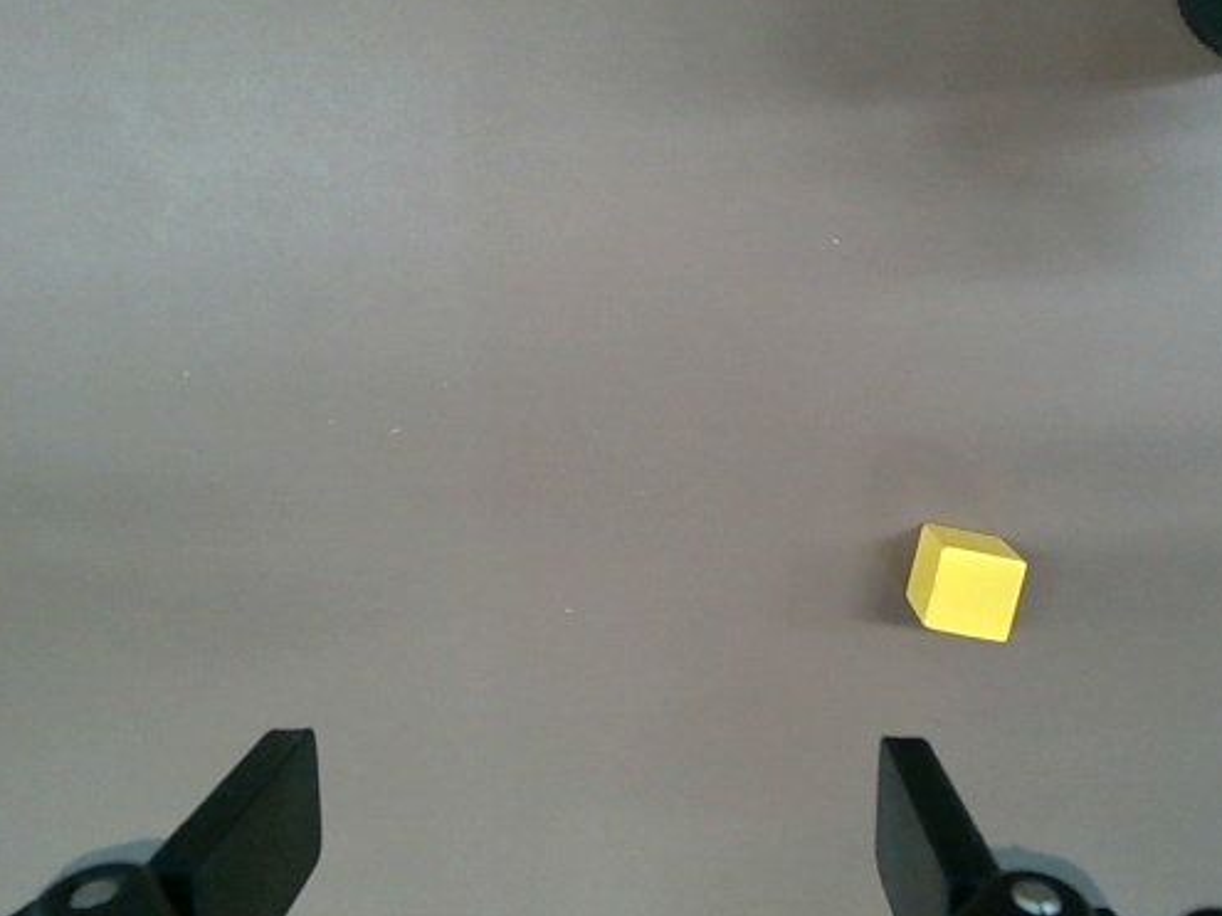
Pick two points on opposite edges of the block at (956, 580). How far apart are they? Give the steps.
Actual size ≈ 5.9 cm
Endpoints: (913, 570), (1018, 595)
Size in pixels = √((1018 - 913)² + (595 - 570)²) = 108 px
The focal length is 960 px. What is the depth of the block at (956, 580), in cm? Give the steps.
Depth = focal length · actual size / size in pixels = 960 · 5.9 / 108 = 52.4 cm
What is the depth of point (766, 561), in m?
0.582
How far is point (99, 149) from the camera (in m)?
0.550
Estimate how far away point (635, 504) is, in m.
0.578
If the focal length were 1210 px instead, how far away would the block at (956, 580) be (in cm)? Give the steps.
Depth = focal length · actual size / size in pixels = 1210 · 5.9 / 108 = 66.1 cm
